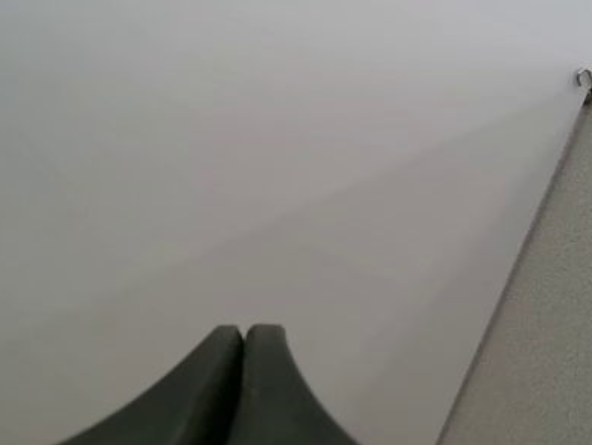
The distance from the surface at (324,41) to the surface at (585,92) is 246 mm.
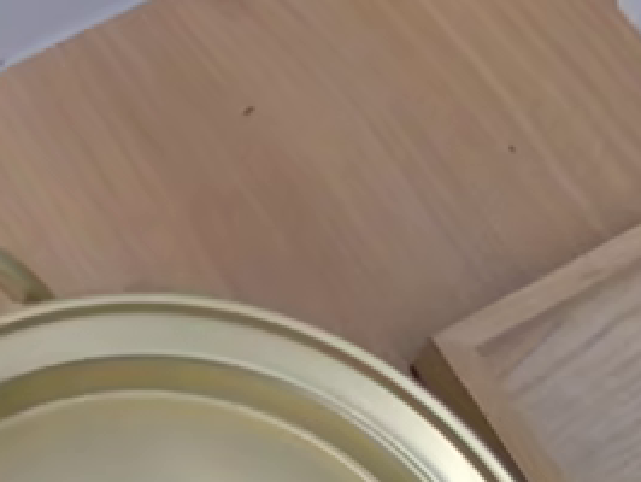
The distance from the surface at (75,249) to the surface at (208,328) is 105 mm.
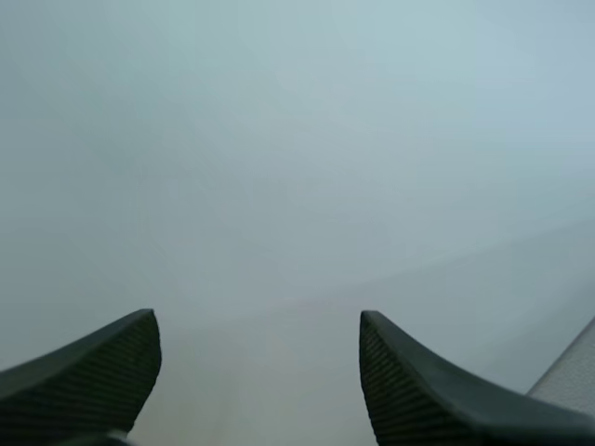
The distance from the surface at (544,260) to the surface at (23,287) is 563 mm.
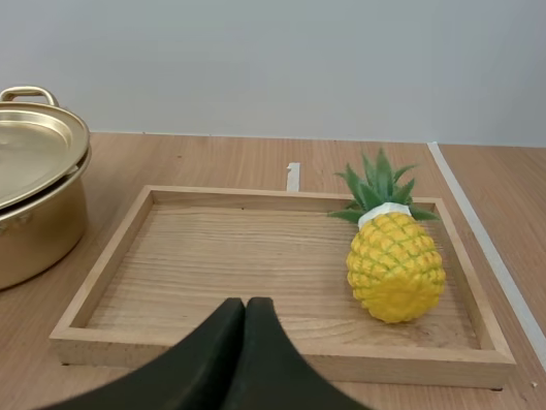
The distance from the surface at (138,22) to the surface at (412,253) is 369 mm.
